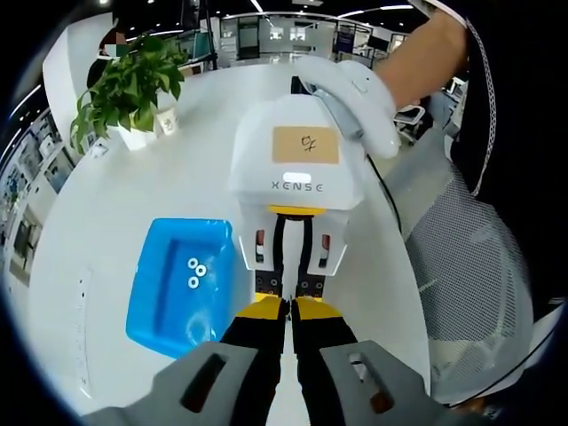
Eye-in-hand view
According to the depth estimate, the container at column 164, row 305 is one hundred ninety-one millimetres from the camera.
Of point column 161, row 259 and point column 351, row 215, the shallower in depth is point column 161, row 259.
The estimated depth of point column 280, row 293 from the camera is one hundred fifty-two millimetres.
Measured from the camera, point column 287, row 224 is two hundred seventy-nine millimetres away.
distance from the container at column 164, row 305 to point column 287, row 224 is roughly two hundred eighteen millimetres
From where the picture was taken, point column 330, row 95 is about sixty-eight millimetres away.
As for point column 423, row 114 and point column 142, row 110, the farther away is point column 423, row 114.
